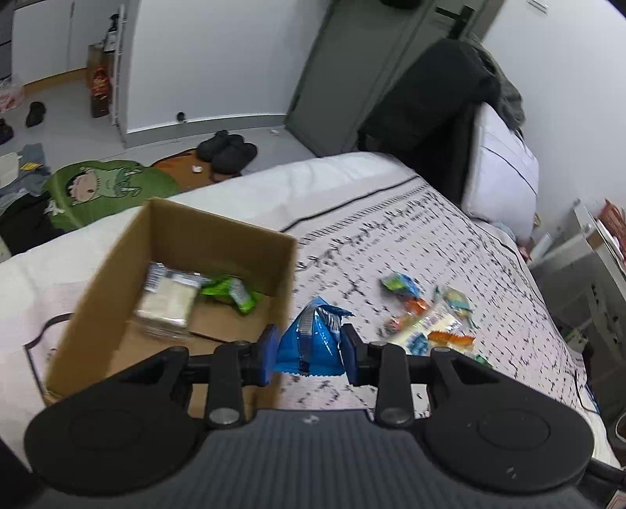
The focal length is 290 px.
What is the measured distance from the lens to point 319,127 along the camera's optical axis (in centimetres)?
138.7

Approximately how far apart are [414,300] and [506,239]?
35.9cm

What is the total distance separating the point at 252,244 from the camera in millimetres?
265

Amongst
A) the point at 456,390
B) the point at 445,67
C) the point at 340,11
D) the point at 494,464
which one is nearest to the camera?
the point at 494,464

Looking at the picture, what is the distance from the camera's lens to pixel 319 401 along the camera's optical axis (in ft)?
0.843

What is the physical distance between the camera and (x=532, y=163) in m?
0.629

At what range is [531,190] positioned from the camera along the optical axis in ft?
2.063

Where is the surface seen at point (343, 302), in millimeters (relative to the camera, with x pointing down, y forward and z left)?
(50, 346, -40)

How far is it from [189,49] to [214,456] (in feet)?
4.261

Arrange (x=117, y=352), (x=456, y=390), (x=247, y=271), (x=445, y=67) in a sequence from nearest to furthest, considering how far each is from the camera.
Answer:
(x=456, y=390) → (x=117, y=352) → (x=247, y=271) → (x=445, y=67)

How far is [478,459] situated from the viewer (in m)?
0.040

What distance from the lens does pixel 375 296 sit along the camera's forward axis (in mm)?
365

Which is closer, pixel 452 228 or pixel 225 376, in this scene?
pixel 225 376

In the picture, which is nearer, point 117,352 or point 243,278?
point 117,352

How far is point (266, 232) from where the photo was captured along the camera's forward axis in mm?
256

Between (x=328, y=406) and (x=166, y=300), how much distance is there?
0.183m

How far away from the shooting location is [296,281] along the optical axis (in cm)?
34.7

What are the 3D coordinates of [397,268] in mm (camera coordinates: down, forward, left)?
(10, 409, -127)

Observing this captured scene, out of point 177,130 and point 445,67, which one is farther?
point 177,130

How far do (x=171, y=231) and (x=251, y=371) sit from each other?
213 millimetres

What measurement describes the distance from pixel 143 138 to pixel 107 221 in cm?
100.2

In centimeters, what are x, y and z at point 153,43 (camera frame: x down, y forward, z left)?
(-82.2, 74.9, 59.3)

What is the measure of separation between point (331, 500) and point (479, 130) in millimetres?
704
